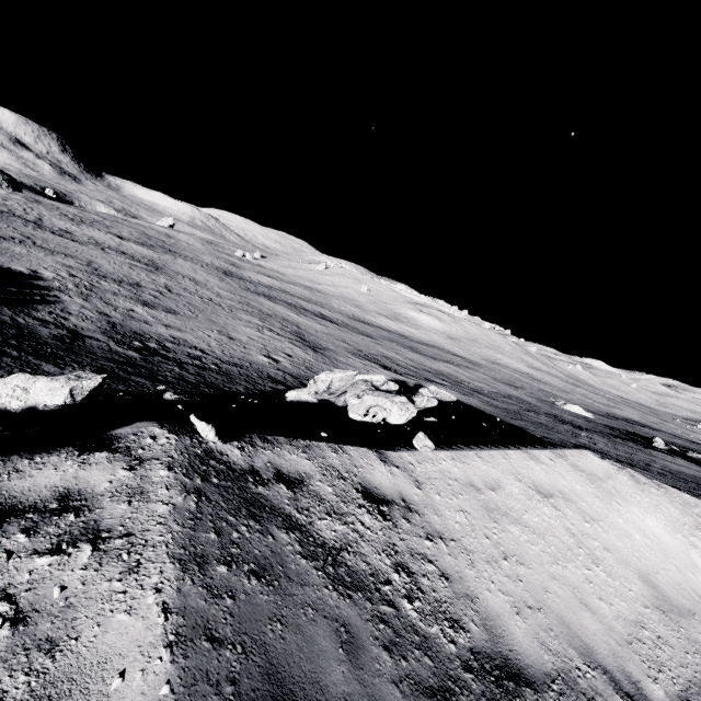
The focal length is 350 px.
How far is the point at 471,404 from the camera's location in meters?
35.6

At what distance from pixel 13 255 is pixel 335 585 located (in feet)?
129

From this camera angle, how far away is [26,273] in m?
26.3

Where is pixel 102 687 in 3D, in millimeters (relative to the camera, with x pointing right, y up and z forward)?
(-1445, -1961, 2041)

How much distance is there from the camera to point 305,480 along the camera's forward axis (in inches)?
185

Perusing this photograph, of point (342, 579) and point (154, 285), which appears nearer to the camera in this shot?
point (342, 579)

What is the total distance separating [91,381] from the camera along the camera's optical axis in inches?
187

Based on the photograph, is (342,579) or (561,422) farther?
(561,422)

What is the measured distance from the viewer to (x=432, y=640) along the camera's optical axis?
3605mm

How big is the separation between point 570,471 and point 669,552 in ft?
7.02

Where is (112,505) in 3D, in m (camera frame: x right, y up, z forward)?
(-2.20, -1.43, 3.23)

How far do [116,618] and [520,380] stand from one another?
85522 mm

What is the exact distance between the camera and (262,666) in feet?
8.13

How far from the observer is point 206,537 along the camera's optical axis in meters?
3.20

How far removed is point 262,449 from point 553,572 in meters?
4.79

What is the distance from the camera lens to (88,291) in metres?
27.5

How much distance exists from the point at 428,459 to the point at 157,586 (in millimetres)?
4903

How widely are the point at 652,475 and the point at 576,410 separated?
35901mm

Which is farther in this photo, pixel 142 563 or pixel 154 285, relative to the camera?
pixel 154 285

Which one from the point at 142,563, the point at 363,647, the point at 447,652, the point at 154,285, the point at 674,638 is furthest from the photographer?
the point at 154,285

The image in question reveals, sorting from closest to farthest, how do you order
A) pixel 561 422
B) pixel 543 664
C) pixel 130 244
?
pixel 543 664 < pixel 561 422 < pixel 130 244

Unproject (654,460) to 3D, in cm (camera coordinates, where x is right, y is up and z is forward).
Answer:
(2927, -1060, 3375)

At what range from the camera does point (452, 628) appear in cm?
385
